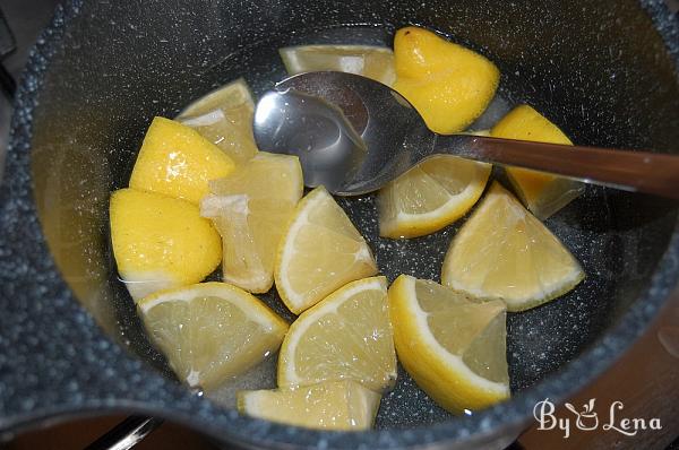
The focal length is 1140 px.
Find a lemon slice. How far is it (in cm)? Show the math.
Pixel: (211, 331)
Edges: (142, 319), (281, 340)
Apparent size = sqrt((281 - 142)^2 + (340 - 319)^2) = 141 px
True size ≈ 4.8 cm
Distance from the camera = focal length * true size / apparent size = 1140 * 4.8 / 141 = 38.8 cm
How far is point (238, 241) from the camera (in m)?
0.40
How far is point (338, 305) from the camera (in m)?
0.39
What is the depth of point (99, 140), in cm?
40.6
